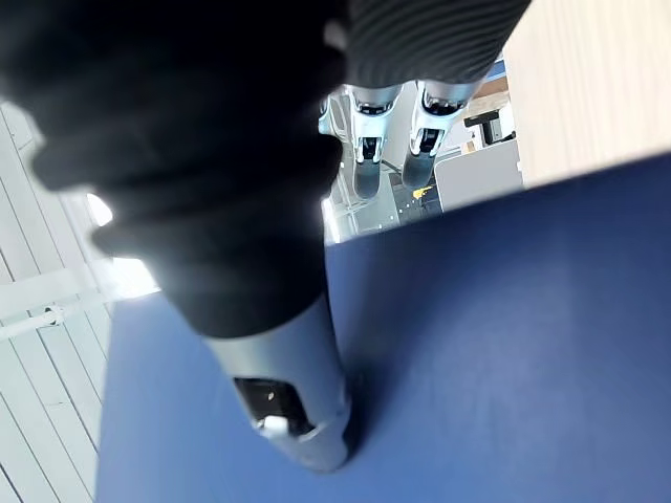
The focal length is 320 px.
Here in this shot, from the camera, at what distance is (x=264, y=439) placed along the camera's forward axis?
0.116 m

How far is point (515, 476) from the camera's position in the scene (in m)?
0.077

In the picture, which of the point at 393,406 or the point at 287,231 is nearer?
the point at 287,231

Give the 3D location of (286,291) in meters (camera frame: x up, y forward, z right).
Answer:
(-0.006, 0.064, -0.008)

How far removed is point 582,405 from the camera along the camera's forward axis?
0.072 meters

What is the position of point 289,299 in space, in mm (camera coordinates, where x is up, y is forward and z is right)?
(-7, 65, -7)

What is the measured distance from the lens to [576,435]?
0.072 meters

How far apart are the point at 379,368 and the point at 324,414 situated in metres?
0.026

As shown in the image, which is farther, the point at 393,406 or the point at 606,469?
the point at 393,406

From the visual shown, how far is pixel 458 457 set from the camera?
84 millimetres

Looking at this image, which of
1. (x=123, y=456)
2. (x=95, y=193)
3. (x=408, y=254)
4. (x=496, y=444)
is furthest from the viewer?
(x=123, y=456)

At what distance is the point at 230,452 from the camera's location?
0.122 m

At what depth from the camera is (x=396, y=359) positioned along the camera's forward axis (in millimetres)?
97

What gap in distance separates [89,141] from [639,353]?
114 millimetres

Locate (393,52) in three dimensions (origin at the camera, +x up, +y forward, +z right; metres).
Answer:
(0.056, 0.085, 0.018)

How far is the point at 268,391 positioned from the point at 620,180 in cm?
10.1

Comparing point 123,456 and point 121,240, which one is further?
point 123,456

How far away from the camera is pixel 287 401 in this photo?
75 millimetres

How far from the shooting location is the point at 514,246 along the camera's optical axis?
3.58 inches

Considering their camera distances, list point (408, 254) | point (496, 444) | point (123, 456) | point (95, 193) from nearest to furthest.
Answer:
point (95, 193), point (496, 444), point (408, 254), point (123, 456)

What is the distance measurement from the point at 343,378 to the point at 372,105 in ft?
0.388

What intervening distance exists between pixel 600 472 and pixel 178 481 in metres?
0.143

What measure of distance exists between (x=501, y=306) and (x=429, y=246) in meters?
0.029
